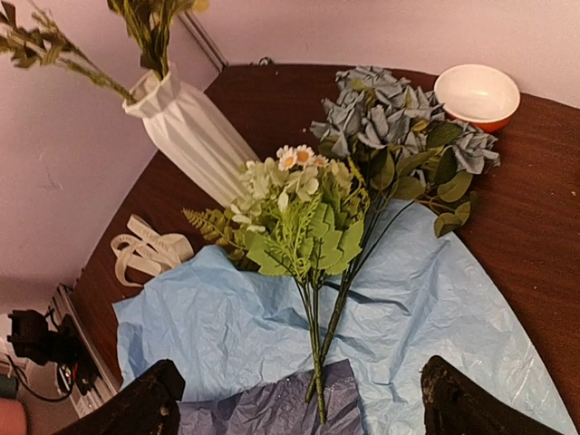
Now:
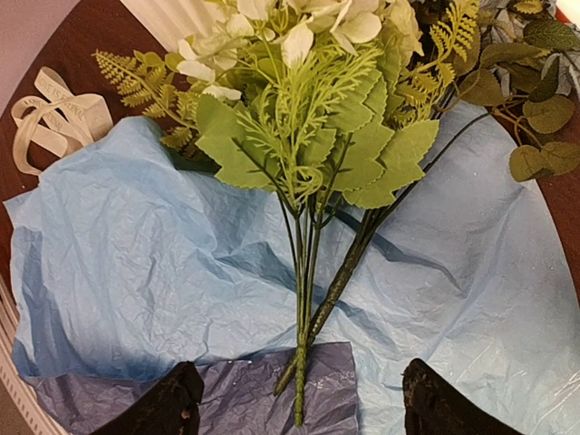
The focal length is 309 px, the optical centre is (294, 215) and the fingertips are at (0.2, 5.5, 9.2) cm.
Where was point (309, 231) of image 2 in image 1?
[311, 294]
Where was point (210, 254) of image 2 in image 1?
[261, 317]
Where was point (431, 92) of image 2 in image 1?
[361, 205]
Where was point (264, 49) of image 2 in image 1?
[272, 203]
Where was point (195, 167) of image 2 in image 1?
[247, 269]
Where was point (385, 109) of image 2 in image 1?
[335, 221]
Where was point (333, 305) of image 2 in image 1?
[332, 335]
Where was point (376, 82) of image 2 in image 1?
[326, 209]
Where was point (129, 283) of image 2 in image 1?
[211, 342]
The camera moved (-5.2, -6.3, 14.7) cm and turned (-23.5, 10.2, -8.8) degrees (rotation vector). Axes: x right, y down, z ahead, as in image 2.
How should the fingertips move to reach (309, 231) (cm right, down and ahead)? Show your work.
In image 1: (311, 294)
Lens distortion: small
Corrected for the turn = (311, 294) rotated by (23.5, -10.2, 8.8) degrees = (253, 163)
Disparity in y = 163 - 231 = -68 px
Pixels from centre = 163 - 215 = -52 px
Depth = (focal length · move down - pixels from centre · move ahead) / disparity = (309 · (-6.3) - (-52) · 14.7) / (-68) = (-1946.7 - (-764.4)) / (-68) = -1182.3 / (-68) = 17.4 cm
Right of the camera = (x - centre x) · depth / focal length = (309 - 294) · 17.4 / 309 = 0.8 cm
Down from the camera = (y - centre y) · depth / focal length = (231 - 215) · 17.4 / 309 = 0.9 cm
Offset = (right, down, depth) - fingertips = (0.8, 0.9, 17.4) - (0.2, 5.5, 9.2) = (0.6, -4.6, 8.2) cm
Would the fingertips close on that exact spot? no
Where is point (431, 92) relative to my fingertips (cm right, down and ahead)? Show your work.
In image 1: (361, 205)
Lens distortion: too large to triangulate
Depth ≈ 14.7 cm
Right of the camera ≈ 7.5 cm
Down from the camera ≈ -6.6 cm
Offset = (right, down, depth) - fingertips = (7.5, -6.6, 14.7) - (0.2, 5.5, 9.2) = (7.3, -12.1, 5.5) cm
Would the fingertips close on that exact spot? no
